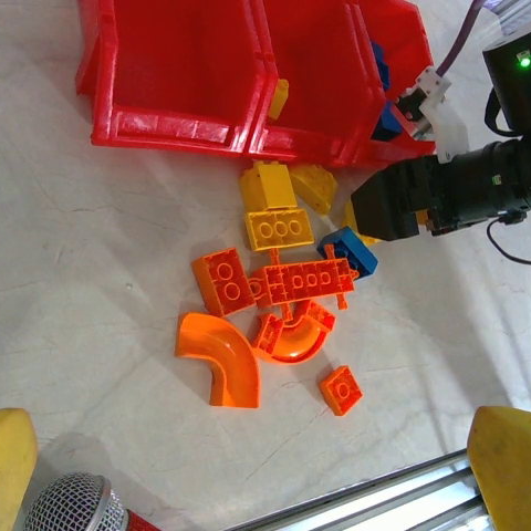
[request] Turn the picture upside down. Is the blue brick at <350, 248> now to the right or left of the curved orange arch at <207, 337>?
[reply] Left.
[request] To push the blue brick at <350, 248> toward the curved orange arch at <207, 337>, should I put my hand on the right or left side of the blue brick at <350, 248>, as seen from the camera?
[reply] Right.
